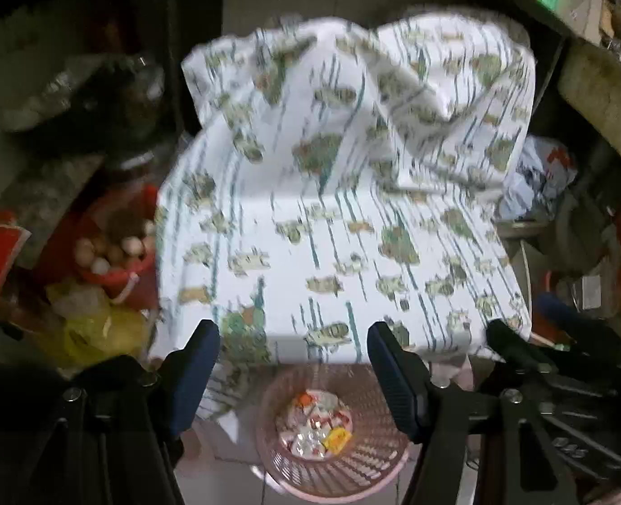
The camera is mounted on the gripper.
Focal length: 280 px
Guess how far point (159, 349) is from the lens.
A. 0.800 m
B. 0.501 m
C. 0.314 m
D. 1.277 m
B. 0.501 m

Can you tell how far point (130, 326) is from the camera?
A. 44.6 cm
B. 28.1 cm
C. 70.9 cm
A. 44.6 cm

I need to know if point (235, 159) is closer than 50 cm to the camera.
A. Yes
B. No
A. Yes

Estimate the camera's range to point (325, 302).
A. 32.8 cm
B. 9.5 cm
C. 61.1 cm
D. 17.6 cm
A. 32.8 cm

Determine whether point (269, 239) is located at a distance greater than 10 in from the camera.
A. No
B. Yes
B. Yes

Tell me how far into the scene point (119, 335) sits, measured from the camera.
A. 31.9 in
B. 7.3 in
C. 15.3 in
C. 15.3 in

